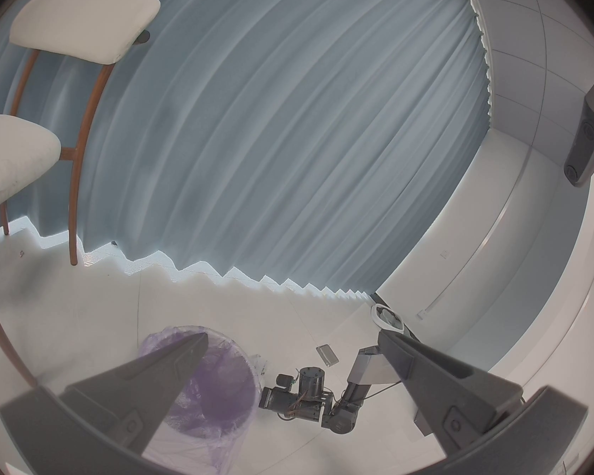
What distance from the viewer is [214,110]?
1.561ft

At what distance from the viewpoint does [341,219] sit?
42.86 inches

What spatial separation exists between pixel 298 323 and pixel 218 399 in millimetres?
650

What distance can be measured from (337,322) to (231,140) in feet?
3.953

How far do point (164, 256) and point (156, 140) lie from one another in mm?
502

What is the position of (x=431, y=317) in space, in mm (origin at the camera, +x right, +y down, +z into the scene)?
(1454, 843, 1604)

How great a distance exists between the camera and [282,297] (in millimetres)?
1041

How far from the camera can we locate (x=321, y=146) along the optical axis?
0.788 m

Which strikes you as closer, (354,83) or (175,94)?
(175,94)

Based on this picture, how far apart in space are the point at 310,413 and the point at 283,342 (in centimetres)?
48.3

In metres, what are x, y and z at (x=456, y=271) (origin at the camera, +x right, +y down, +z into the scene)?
(1.672, 0.341, 1.546)

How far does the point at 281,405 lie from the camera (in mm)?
312

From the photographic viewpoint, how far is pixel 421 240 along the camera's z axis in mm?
1841

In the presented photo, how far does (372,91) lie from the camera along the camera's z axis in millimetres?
700

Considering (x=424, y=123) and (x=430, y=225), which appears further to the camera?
(x=430, y=225)

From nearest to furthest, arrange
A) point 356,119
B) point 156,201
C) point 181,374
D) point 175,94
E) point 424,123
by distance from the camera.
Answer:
point 181,374
point 175,94
point 156,201
point 356,119
point 424,123

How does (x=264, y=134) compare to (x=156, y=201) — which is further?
(x=264, y=134)

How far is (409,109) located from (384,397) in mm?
1637

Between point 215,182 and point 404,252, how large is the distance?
1.882m

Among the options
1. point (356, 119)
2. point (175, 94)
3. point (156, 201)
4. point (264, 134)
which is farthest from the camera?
point (356, 119)

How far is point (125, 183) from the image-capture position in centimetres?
43.3

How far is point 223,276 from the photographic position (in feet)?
2.776

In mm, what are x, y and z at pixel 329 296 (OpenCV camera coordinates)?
(261, 473, 1431)
